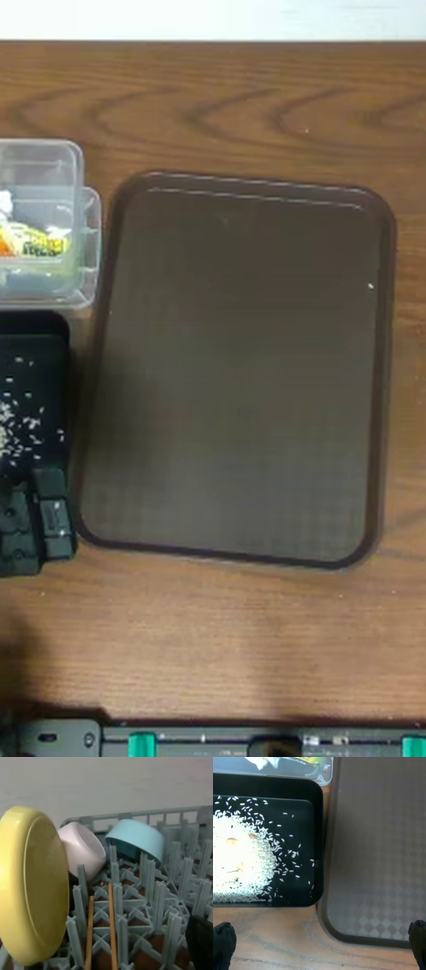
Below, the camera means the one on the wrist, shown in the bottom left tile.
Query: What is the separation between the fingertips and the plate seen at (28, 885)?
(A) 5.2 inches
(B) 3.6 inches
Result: (B)
